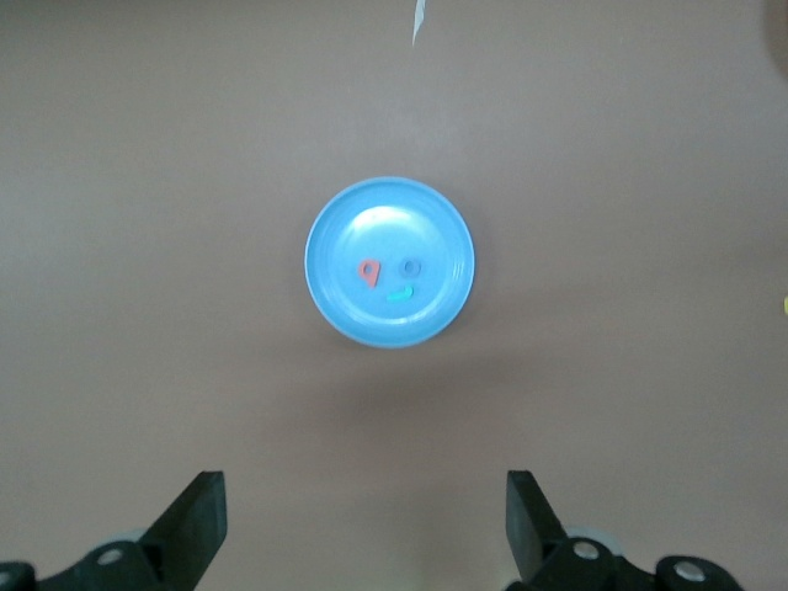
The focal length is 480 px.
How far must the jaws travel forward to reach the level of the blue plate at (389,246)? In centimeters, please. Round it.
~41 cm.
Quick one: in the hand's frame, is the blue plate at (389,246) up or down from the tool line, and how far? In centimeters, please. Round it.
9 cm up.
